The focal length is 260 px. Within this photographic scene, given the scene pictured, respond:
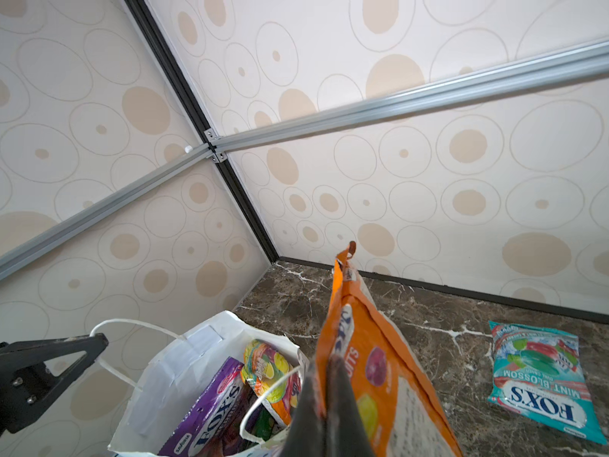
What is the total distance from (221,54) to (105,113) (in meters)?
0.288

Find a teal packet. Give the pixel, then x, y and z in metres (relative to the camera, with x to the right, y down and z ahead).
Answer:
(538, 376), at (0.367, 0.216, 0.368)

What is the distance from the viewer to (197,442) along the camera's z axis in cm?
33.5

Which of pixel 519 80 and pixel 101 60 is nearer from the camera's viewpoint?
pixel 519 80

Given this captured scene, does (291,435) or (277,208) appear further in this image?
(277,208)

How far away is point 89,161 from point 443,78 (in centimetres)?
72.2

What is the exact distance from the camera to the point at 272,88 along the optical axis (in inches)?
22.57

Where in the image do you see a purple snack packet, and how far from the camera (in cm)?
(211, 404), 34.8 cm

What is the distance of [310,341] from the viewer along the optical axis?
0.631m

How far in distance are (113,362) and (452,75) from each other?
899 millimetres

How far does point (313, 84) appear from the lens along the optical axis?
51.3 cm

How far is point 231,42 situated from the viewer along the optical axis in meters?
0.565

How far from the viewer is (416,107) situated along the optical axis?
15.61 inches

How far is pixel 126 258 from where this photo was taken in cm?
66.1

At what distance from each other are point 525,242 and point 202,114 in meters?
0.837

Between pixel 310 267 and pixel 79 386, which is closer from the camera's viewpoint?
pixel 79 386

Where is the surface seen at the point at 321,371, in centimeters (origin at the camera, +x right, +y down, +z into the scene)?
(0.6, 4.3, 8.3)

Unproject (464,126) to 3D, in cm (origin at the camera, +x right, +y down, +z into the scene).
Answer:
(27.0, -16.0, 40.4)

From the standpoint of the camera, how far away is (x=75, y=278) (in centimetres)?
59.4
